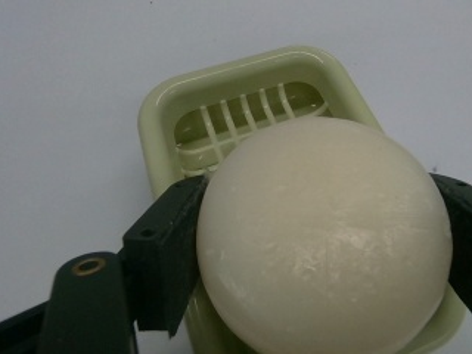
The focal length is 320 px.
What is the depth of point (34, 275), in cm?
12.6
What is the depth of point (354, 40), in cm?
18.0
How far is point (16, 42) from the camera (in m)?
0.174
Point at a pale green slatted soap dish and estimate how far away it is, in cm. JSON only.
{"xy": [205, 108], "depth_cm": 13.5}
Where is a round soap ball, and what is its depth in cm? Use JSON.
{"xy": [325, 244], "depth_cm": 6.8}
